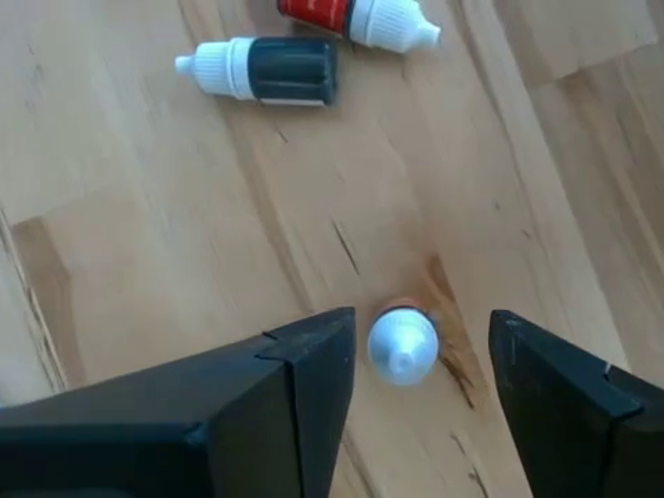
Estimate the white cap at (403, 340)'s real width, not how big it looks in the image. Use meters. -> roughly 0.019 meters
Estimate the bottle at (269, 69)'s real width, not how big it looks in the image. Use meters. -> roughly 0.016 meters
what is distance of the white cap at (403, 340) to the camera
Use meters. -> The depth is 0.117 meters.
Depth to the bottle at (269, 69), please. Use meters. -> It's 0.123 meters away.
